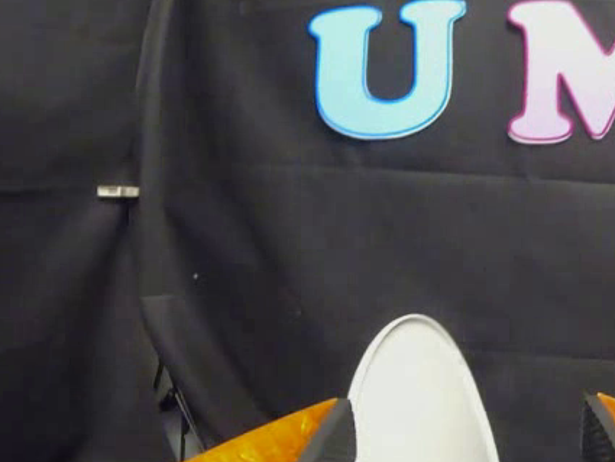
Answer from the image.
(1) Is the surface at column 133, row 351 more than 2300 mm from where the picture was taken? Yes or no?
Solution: no
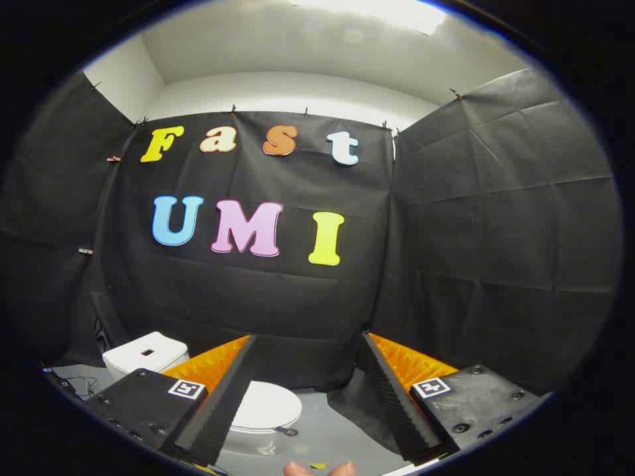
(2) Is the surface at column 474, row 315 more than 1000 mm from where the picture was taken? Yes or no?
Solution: no
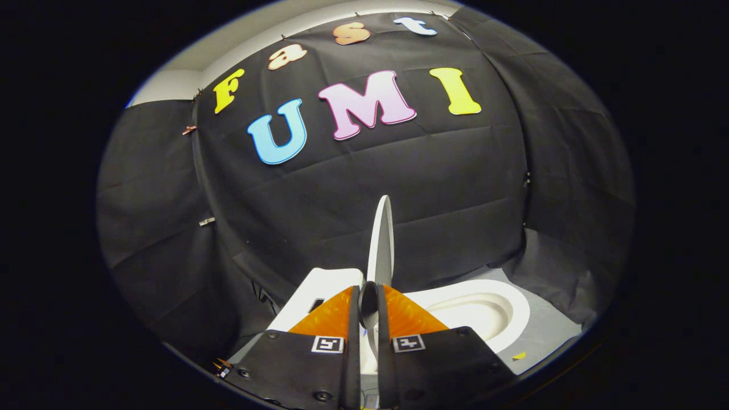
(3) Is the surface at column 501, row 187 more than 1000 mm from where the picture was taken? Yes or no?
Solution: no
